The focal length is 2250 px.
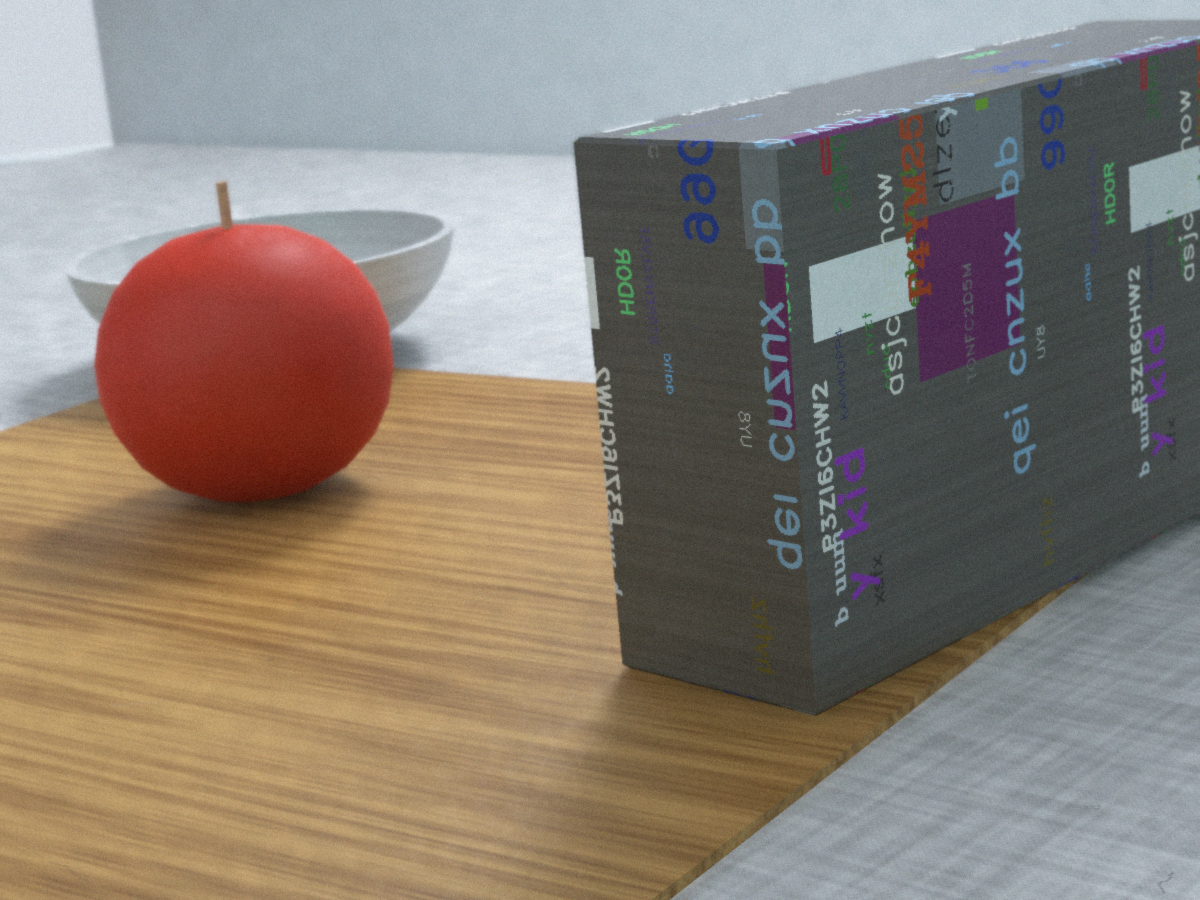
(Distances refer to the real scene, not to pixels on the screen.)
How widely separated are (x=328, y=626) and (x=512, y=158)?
625 mm

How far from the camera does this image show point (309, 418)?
47.3 cm

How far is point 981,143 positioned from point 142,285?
19.5 cm

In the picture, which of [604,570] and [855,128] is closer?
[855,128]

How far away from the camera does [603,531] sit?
17.84 inches

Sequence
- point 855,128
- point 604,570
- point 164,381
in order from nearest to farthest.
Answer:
point 855,128
point 604,570
point 164,381

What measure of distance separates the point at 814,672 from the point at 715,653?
0.79 inches

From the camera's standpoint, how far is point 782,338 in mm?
334

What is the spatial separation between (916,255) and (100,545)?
0.20 m

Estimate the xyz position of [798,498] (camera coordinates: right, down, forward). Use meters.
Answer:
(0.030, 0.007, 0.340)

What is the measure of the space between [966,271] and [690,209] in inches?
2.03

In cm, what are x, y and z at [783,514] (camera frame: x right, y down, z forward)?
(2.8, 1.0, 34.3)

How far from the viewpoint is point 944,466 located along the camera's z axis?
365mm

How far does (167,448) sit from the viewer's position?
1.555ft

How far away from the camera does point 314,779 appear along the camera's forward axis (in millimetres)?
344

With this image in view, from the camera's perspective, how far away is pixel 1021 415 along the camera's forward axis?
38.0cm

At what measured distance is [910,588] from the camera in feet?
1.19

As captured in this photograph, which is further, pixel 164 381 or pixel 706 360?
pixel 164 381

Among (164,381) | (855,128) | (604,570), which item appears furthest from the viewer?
(164,381)

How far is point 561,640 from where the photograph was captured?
39.4cm

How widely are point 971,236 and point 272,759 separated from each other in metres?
0.14

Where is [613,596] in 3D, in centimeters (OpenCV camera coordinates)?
(0.2, 2.7, 41.4)
